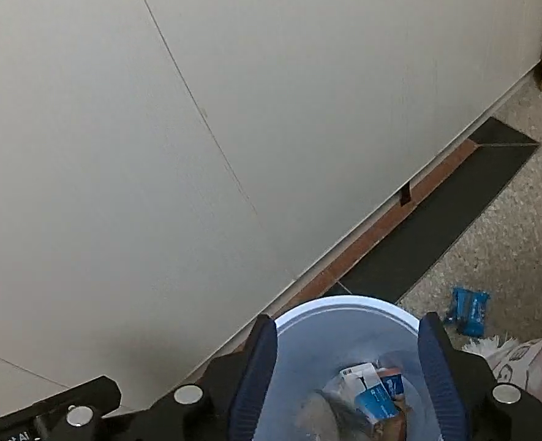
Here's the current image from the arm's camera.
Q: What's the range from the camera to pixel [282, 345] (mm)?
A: I'd say 458 millimeters.
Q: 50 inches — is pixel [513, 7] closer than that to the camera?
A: Yes
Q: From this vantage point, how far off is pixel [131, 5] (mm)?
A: 268 millimeters, roughly.
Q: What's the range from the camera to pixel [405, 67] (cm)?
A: I'd estimate 51.5 centimeters.
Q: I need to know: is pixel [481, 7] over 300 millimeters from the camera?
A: Yes
